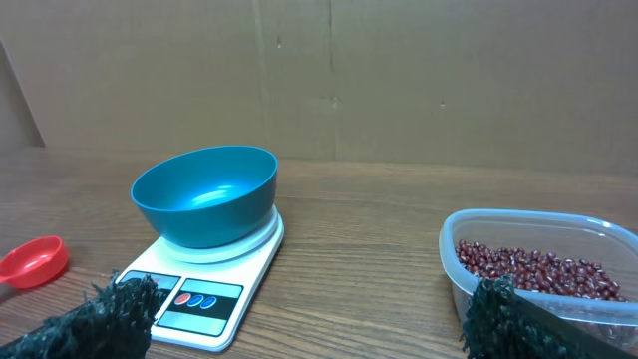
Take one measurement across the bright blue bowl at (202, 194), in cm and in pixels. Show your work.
Real span ~ 13.7 cm
Opposite edges: (143, 214), (275, 181)
Span in the image = sqrt((275 - 143)**2 + (214 - 181)**2) = 136 px
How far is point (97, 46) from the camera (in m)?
0.70
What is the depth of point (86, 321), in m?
0.07
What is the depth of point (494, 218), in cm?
31.7
